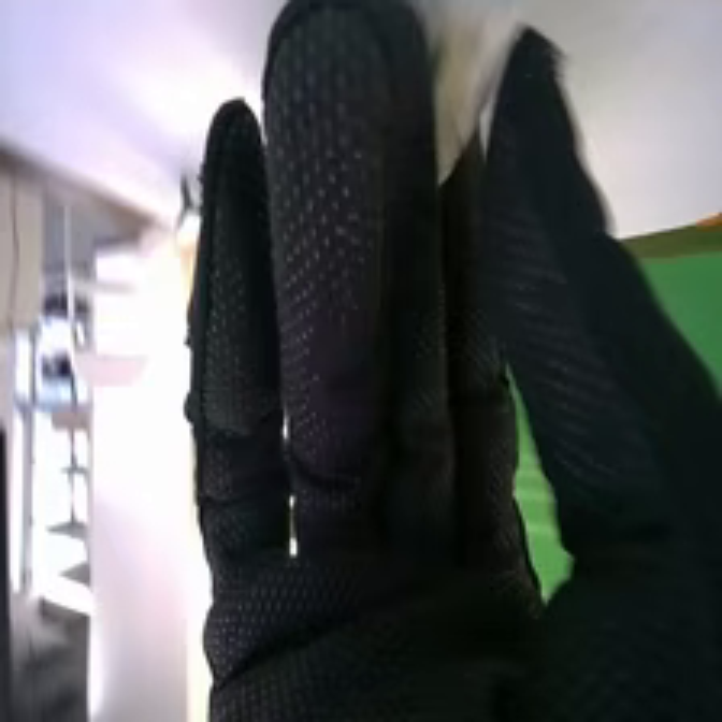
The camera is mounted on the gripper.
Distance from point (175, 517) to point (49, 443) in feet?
7.7 feet
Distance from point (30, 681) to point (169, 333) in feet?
8.3 feet
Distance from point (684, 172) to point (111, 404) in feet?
11.8 feet
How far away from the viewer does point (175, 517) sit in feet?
9.1 feet
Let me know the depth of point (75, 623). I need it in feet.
12.5 feet
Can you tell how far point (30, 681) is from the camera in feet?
11.3 feet
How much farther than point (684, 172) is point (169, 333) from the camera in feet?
8.8 feet
